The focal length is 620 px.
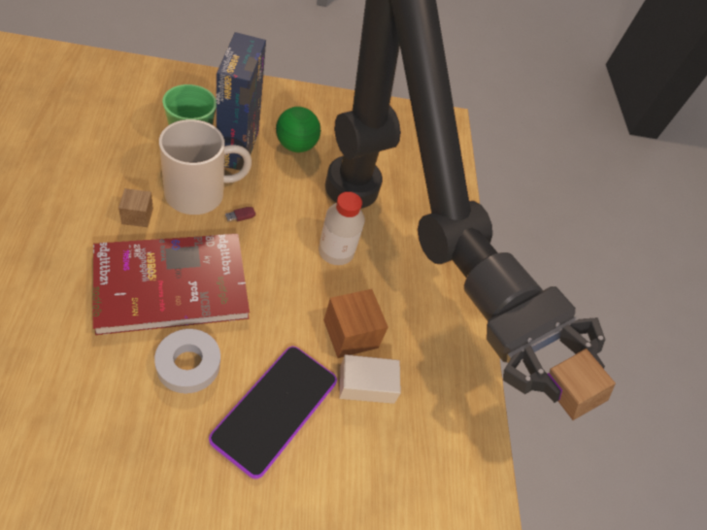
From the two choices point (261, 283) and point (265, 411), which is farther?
point (261, 283)

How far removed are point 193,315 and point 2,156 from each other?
1.176 feet

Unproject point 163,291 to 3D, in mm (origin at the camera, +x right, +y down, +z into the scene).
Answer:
(-225, 32, 736)

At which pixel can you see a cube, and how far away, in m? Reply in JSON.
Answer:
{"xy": [582, 383], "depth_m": 0.578}

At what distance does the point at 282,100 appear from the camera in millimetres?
987

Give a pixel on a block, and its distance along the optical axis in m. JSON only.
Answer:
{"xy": [370, 379], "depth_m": 0.702}

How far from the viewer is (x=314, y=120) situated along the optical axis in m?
0.887

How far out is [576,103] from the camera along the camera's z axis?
240.7 cm

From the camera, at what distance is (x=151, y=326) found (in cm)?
72.1

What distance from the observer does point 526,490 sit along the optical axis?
4.865 feet

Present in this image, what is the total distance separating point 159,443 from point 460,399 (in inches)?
13.62

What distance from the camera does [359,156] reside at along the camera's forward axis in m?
0.800

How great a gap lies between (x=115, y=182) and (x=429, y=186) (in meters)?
0.428

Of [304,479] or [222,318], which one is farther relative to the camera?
[222,318]

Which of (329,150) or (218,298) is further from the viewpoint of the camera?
(329,150)

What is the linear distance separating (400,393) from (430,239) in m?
0.187

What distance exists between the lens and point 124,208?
2.538 feet

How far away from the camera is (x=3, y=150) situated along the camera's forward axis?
831 mm

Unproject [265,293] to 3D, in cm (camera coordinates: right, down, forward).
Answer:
(-11.0, 3.6, 77.9)
